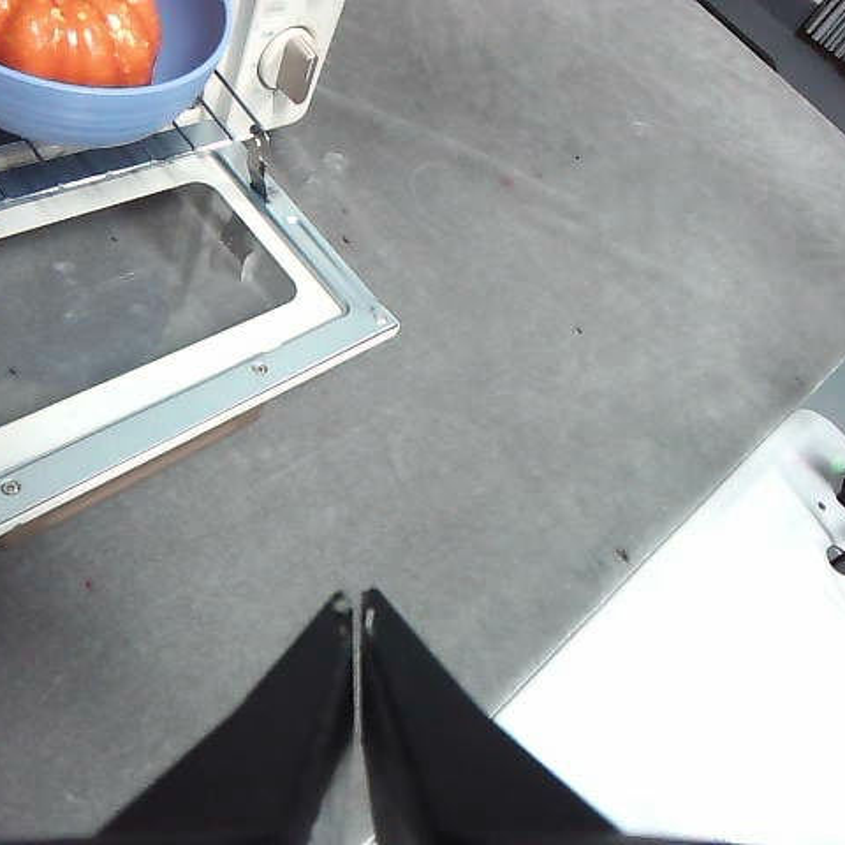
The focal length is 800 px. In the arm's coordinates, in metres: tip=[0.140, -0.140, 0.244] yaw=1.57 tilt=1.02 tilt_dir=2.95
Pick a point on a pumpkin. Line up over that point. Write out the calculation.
Pumpkin: at (57, 36)
Going straight down, the gripper lands: below the image
Offset right in the image ≈ -0.104 m
Offset up in the image ≈ 0.285 m
Image right, in the arm's axes = (cos(yaw), sin(yaw)) = (cos(1.57), sin(1.57)) = (0.001, 1.000)
Image up, in the arm's axes = (-sin(yaw), cos(yaw)) = (-1.000, 0.001)
Move = offset right × image right + offset up × image up = -0.104 × (0.001, 1.000) + 0.285 × (-1.000, 0.001) = (-0.285, -0.104) m
New position = tip + move = (0.140, -0.140) + (-0.285, -0.104) = (-0.145, -0.244) m
Distance to move = √((-0.285)² + (-0.104)²) = 0.303 m
Already lined up (within 0.02 m)? 0.303 ≥ 0.02, so no
